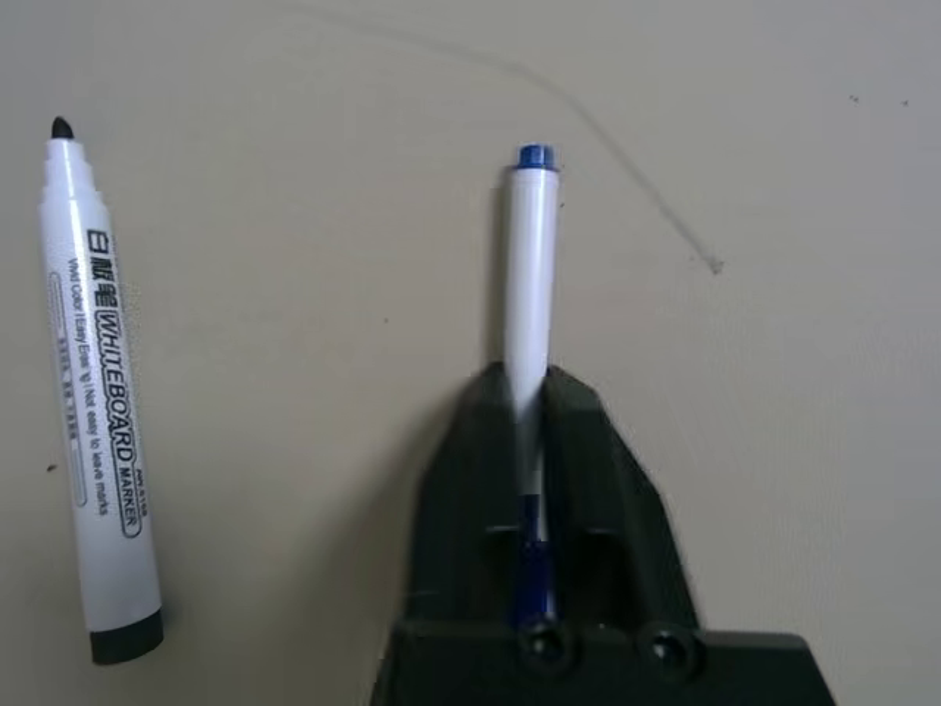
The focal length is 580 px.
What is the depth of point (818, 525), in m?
0.126
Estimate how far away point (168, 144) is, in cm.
13.3
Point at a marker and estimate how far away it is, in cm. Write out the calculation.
Pixel: (93, 361)
Edge pixels: (62, 117), (128, 659)
Apparent size = sqrt((128 - 62)**2 + (659 - 117)**2) = 546 px
Real size ~ 12.6 cm
Distance = focal length * real size / apparent size = 580 * 12.6 / 546 = 13.4 cm
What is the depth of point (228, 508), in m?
0.133
